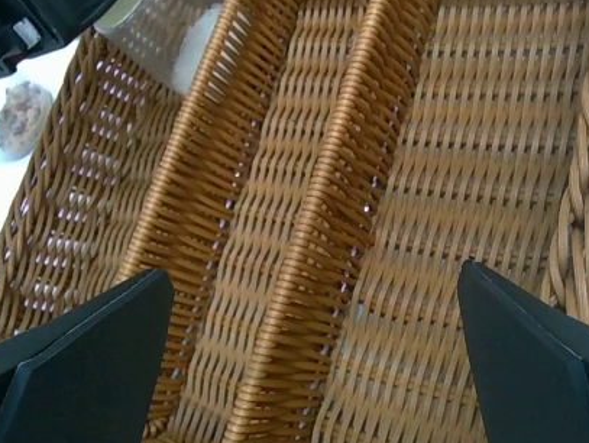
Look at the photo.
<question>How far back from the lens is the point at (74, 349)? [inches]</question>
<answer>3.8in</answer>
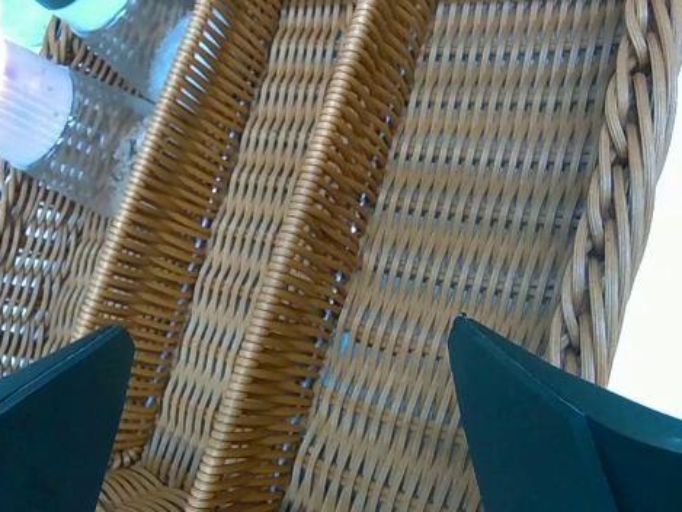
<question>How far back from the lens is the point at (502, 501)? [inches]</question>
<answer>4.3in</answer>
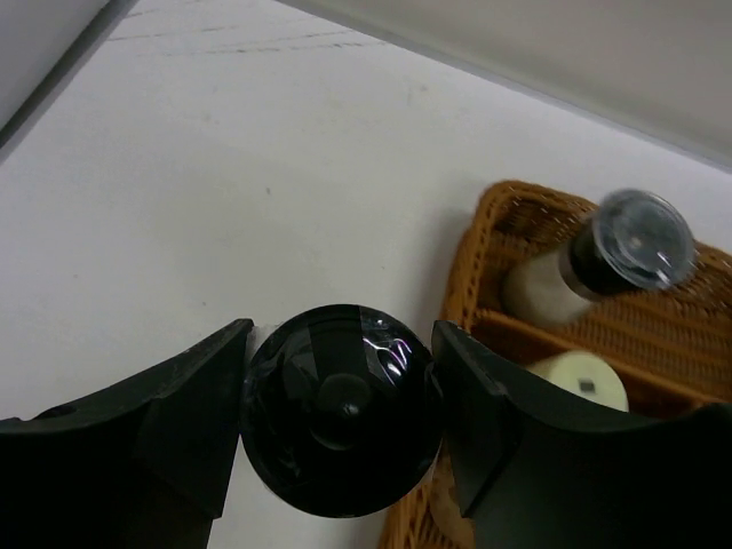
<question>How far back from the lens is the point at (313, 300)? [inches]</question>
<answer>14.1in</answer>
